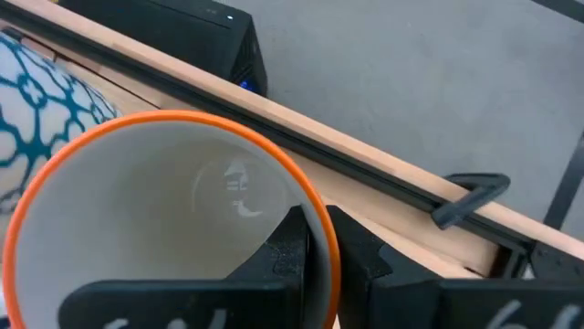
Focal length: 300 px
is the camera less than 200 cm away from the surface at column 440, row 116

yep

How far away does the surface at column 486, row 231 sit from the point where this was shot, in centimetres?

30.0 cm

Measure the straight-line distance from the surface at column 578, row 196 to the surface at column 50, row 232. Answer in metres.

1.527 m

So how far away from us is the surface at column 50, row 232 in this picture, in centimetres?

7.8 cm

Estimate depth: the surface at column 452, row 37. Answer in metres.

1.133 m

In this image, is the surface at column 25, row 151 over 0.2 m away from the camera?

nope

